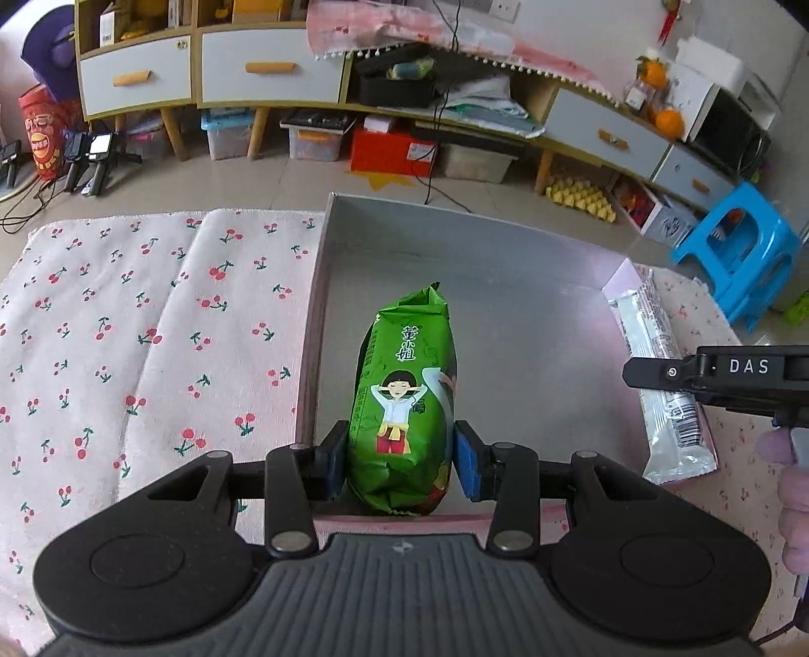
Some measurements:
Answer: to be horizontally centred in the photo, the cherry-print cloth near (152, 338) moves right.
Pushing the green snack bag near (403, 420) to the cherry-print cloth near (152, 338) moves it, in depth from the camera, farther
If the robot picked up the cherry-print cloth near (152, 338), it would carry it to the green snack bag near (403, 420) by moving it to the right in the frame.
